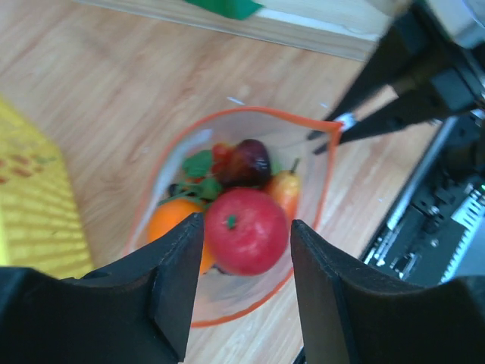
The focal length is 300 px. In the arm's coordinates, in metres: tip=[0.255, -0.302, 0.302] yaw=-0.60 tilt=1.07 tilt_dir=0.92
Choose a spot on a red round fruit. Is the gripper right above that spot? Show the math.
Red round fruit: pixel (246, 224)
Going straight down, the gripper lands at: (235, 229)
Offset right in the image ≈ 0.009 m
Offset up in the image ≈ 0.005 m
Image right, in the arm's axes = (cos(yaw), sin(yaw)) = (cos(-0.60), sin(-0.60)) = (0.825, -0.565)
Image up, in the arm's axes = (-sin(yaw), cos(yaw)) = (0.565, 0.825)
Move = offset right · image right + offset up · image up = 0.009 · (0.825, -0.565) + 0.005 · (0.565, 0.825) = (0.010, -0.001) m
Goal = tip + move = (0.255, -0.302) + (0.010, -0.001) = (0.265, -0.303) m
Length of the move = √(0.010² + (-0.001)²) = 0.010 m
Lined up (within 0.02 m)? 0.010 < 0.02, so yes
